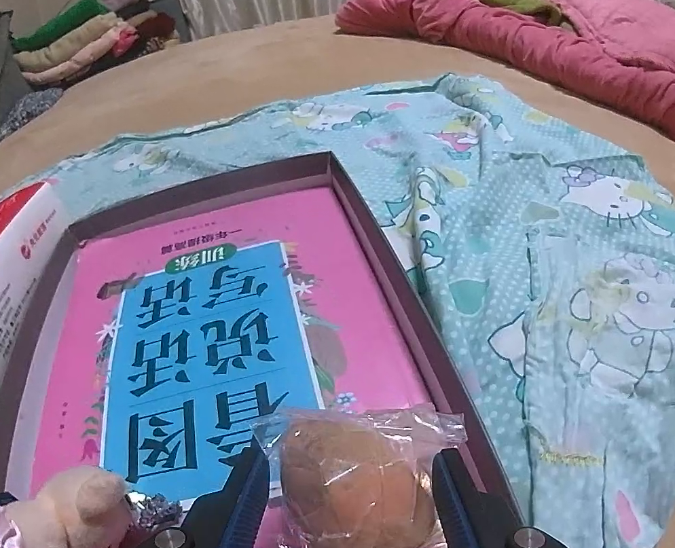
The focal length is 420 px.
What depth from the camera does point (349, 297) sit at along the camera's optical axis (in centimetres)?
23.2

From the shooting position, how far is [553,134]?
0.373 m

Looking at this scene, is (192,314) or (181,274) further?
(181,274)

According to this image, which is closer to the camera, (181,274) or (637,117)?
(181,274)

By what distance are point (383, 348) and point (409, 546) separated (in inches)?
4.41

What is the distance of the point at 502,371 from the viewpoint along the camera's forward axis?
18.3 cm

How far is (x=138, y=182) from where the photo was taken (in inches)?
16.66

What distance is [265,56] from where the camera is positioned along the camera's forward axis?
87.4cm

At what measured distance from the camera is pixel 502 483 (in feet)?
0.383

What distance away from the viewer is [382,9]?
2.850ft

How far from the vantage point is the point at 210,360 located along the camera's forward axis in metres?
0.206

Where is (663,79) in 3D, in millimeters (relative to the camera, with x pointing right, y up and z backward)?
(432, 297, -401)

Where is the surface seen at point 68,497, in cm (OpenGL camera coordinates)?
(-9.5, -7.2, -10.8)

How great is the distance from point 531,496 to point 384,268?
0.452 feet

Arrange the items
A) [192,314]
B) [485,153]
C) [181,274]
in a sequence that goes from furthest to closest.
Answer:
1. [485,153]
2. [181,274]
3. [192,314]

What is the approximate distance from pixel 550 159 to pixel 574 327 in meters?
0.200

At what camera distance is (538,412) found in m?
0.162

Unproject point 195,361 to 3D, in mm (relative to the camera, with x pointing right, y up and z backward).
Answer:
(-74, -43, -206)

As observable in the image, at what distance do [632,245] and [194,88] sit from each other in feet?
2.489

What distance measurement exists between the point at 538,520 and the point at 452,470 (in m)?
0.072

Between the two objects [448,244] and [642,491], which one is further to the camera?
[448,244]

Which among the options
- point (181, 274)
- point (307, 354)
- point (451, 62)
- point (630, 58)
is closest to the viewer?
point (307, 354)

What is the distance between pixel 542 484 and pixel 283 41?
3.875ft
